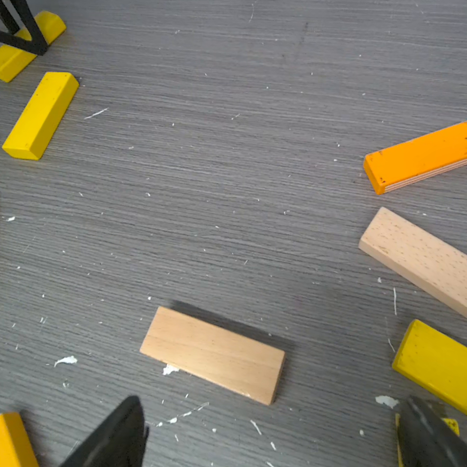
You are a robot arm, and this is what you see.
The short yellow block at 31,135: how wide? Approximately 3.4 centimetres.
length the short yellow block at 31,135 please Roughly 9.4 centimetres.
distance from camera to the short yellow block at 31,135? 30.2 centimetres or so.
